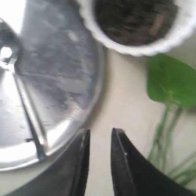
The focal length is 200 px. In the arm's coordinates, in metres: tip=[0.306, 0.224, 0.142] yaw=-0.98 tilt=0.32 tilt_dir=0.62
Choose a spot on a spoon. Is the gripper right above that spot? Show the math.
Spoon: at (15, 78)
Spot straight below the gripper: (100, 107)
Error right in the image ≈ -0.119 m
Error up in the image ≈ 0.039 m
Image right, in the arm's axes = (cos(yaw), sin(yaw)) = (cos(-0.98), sin(-0.98)) = (0.557, -0.830)
Image up, in the arm's axes = (-sin(yaw), cos(yaw)) = (0.830, 0.557)
Move = error right · image right + error up · image up = -0.119 · (0.557, -0.830) + 0.039 · (0.830, 0.557) = (-0.034, 0.120) m
Target = tip + move = (0.306, 0.224) + (-0.034, 0.120) = (0.272, 0.344) m
Distance to move = √((-0.034)² + 0.120²) = 0.125 m
Lined up (within 0.02 m)? 0.125 ≥ 0.02, so no
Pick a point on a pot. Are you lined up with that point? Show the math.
Pot: at (189, 24)
Spot straight below the gripper: (100, 107)
Error right in the image ≈ 0.087 m
Error up in the image ≈ 0.095 m
Image right, in the arm's axes = (cos(yaw), sin(yaw)) = (cos(-0.98), sin(-0.98)) = (0.557, -0.830)
Image up, in the arm's axes = (-sin(yaw), cos(yaw)) = (0.830, 0.557)
Move = error right · image right + error up · image up = 0.087 · (0.557, -0.830) + 0.095 · (0.830, 0.557) = (0.127, -0.019) m
Target = tip + move = (0.306, 0.224) + (0.127, -0.019) = (0.433, 0.205) m
Distance to move = √(0.127² + (-0.019)²) = 0.128 m
Lined up (within 0.02 m)? 0.128 ≥ 0.02, so no
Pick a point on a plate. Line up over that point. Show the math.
Plate: at (62, 61)
Spot straight below the gripper: (100, 107)
Error right in the image ≈ -0.055 m
Error up in the image ≈ 0.063 m
Image right, in the arm's axes = (cos(yaw), sin(yaw)) = (cos(-0.98), sin(-0.98)) = (0.557, -0.830)
Image up, in the arm's axes = (-sin(yaw), cos(yaw)) = (0.830, 0.557)
Move = error right · image right + error up · image up = -0.055 · (0.557, -0.830) + 0.063 · (0.830, 0.557) = (0.022, 0.081) m
Target = tip + move = (0.306, 0.224) + (0.022, 0.081) = (0.328, 0.305) m
Distance to move = √(0.022² + 0.081²) = 0.084 m
Lined up to begin with (within 0.02 m)? 0.084 ≥ 0.02, so no
